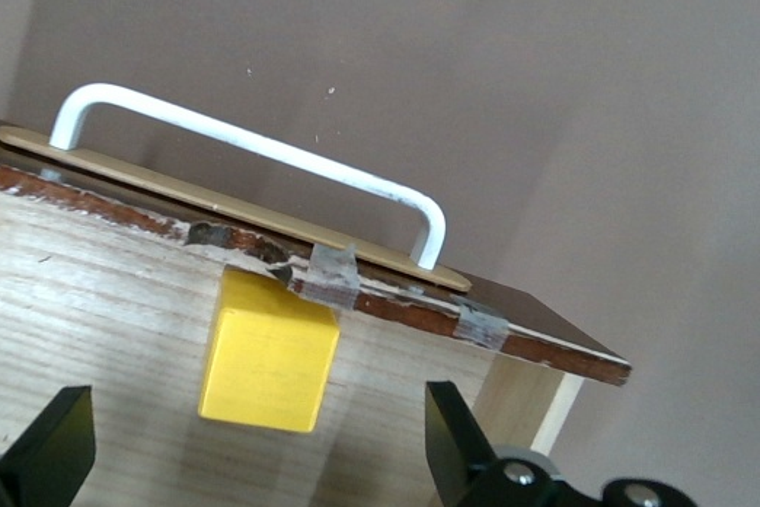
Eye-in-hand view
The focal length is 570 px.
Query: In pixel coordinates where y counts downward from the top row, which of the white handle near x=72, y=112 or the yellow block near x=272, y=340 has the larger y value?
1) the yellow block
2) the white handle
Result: 1
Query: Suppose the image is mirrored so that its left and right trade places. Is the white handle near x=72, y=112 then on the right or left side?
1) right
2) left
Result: 1
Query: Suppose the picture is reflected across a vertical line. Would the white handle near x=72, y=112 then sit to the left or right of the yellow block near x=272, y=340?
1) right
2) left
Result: 1
